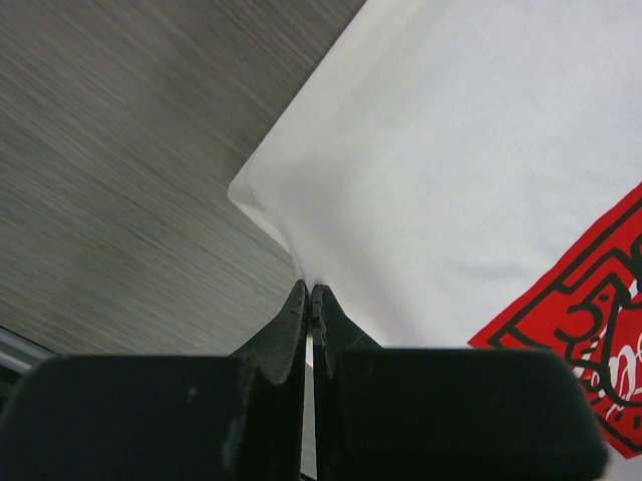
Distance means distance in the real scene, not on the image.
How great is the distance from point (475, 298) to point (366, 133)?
0.497 feet

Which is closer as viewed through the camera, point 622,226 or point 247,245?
point 247,245

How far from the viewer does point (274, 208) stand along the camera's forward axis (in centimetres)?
25.4

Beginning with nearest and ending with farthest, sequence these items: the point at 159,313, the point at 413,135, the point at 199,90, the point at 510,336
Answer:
the point at 199,90, the point at 413,135, the point at 159,313, the point at 510,336

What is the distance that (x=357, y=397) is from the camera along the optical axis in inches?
1.45

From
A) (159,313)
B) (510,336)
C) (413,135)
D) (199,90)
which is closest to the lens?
(199,90)

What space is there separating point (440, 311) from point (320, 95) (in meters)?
0.18

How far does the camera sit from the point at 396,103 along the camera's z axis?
235 millimetres

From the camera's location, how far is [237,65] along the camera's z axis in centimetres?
21.9

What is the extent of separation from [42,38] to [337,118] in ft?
0.53

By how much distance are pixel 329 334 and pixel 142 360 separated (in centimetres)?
6.3

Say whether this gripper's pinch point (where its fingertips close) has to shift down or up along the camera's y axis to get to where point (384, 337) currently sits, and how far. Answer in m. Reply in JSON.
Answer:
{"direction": "down", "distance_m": 0.055}

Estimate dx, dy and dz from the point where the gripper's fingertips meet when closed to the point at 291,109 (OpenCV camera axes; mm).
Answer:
(-15, -96, 82)

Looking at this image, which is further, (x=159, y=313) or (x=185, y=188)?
(x=159, y=313)

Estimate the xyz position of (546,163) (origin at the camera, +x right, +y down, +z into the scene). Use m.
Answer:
(0.149, -0.052, 0.259)

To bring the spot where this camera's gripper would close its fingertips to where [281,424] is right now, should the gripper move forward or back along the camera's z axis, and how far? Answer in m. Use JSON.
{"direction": "back", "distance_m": 0.094}

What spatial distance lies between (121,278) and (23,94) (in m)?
0.12

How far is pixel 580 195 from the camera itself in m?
0.27

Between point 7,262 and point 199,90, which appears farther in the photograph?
point 7,262

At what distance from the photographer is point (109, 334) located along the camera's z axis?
28.1 centimetres

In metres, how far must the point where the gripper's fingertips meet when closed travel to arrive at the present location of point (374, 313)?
0.15

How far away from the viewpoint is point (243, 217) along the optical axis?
255mm

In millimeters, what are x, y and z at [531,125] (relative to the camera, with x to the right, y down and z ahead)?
(133, -74, 248)

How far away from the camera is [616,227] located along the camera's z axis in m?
0.28

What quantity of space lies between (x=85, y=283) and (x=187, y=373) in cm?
27.4

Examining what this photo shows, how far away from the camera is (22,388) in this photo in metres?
0.03

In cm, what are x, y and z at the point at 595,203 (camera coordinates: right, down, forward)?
(19.3, -2.7, 27.5)
